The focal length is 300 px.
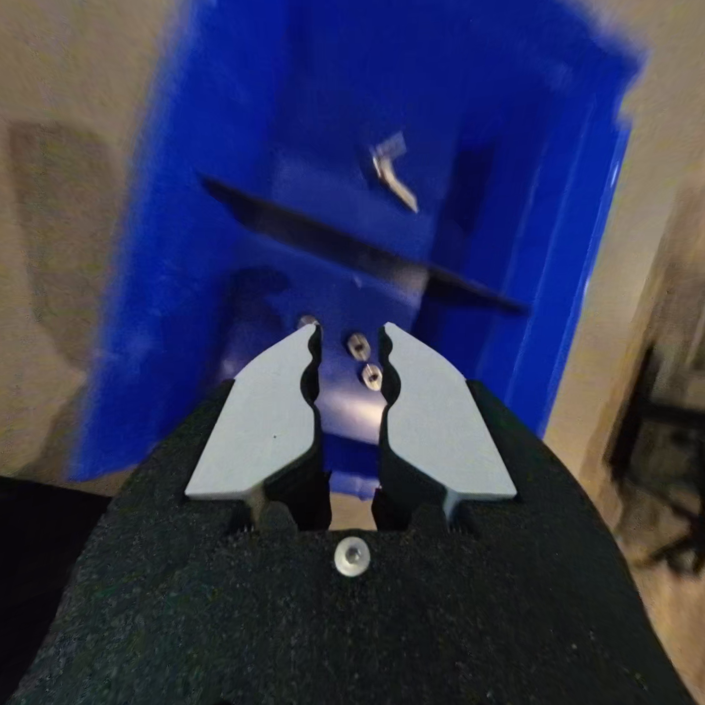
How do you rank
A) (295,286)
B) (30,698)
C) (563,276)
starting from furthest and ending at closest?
(295,286), (563,276), (30,698)

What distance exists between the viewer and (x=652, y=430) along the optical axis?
134.3 cm

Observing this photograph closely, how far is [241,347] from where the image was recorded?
0.221m

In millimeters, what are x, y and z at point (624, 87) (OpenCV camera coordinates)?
(155, -151, 169)

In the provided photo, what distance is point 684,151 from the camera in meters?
0.315

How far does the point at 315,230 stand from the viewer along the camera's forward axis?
0.740ft

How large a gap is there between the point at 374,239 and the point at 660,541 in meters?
2.127

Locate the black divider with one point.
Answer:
(343, 244)

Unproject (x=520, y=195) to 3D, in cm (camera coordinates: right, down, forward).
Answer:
(12.5, -11.6, 21.9)

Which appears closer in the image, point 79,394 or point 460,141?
point 79,394

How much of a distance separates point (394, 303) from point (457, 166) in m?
0.127

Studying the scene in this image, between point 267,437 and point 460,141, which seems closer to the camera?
point 267,437

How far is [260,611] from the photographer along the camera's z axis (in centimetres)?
4.2

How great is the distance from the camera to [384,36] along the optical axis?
0.184 m

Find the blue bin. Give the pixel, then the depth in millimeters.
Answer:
[191, 267], 157 millimeters

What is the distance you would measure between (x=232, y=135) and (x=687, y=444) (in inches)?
84.42

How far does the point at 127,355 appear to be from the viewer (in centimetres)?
12.7

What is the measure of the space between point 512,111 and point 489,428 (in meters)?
0.240

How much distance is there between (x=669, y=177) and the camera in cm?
31.3
